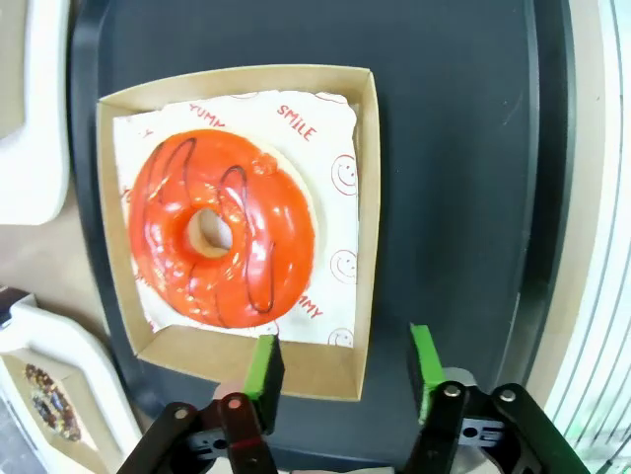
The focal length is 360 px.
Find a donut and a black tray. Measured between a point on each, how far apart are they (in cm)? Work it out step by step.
Donut: pixel (242, 286), depth ≈ 14.5 cm
Black tray: pixel (474, 79), depth ≈ 13.4 cm
Difference across the image ≈ 13.4 cm
Depth difference = 14.5 - 13.4 = 1.1 cm
Straight-line distance = √(difference across the image² + depth difference²) = √(13.4² + 1.1²) = 13.4 cm
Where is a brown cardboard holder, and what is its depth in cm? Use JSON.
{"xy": [320, 370], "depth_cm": 17.1}
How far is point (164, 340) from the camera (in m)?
0.19
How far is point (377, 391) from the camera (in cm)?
19.1
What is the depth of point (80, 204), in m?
0.19
